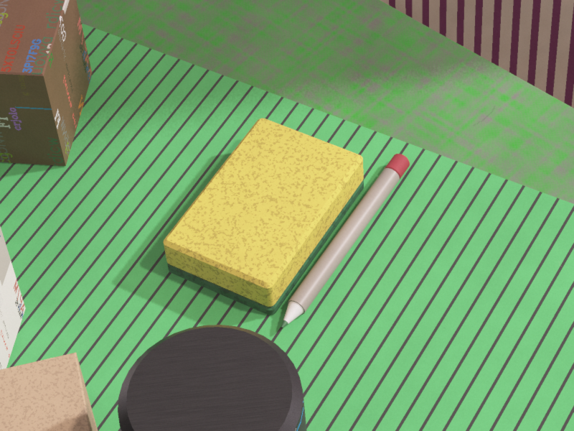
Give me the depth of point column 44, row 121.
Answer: Approximately 85.7 cm.
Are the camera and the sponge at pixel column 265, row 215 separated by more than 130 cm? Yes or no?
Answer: No.
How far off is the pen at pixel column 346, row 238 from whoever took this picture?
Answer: Approximately 82.8 cm.
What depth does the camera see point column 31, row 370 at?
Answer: Approximately 71.7 cm.
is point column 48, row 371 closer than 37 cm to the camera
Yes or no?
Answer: No.
